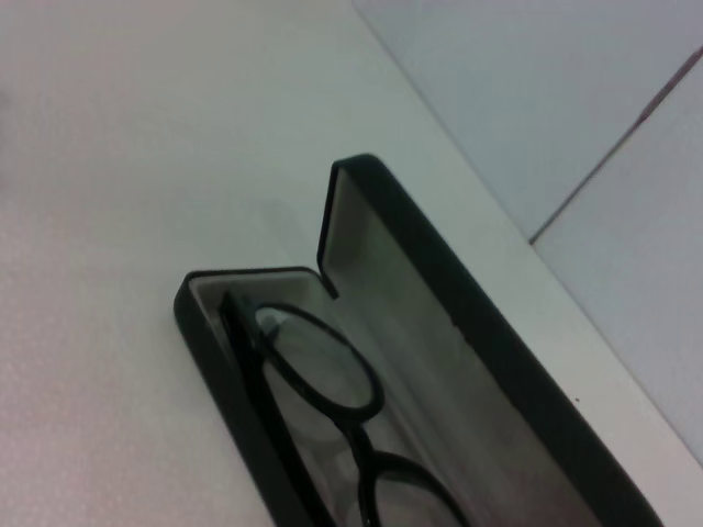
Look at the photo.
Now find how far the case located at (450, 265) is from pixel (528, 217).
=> About 0.250 m
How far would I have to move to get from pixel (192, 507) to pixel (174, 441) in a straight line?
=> About 0.022 m
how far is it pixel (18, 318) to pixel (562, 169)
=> About 0.330 m
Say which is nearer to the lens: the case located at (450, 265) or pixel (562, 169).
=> The case located at (450, 265)
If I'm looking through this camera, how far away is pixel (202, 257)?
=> About 0.276 m
